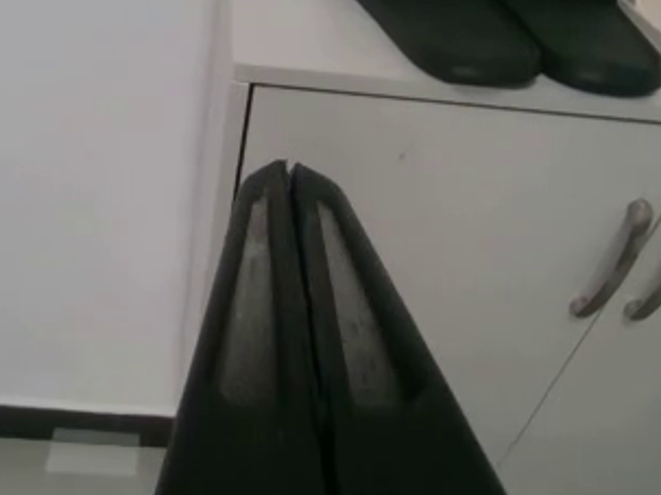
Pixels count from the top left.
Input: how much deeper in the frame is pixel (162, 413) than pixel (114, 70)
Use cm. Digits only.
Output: 29.3
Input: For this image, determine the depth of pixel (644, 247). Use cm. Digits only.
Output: 38.9
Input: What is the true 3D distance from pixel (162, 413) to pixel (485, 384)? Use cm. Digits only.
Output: 49.0
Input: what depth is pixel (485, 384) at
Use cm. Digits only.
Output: 45.6
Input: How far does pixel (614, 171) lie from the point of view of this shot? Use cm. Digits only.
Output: 35.3
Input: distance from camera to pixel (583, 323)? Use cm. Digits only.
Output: 42.8
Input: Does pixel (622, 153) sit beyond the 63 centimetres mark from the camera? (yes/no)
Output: No.
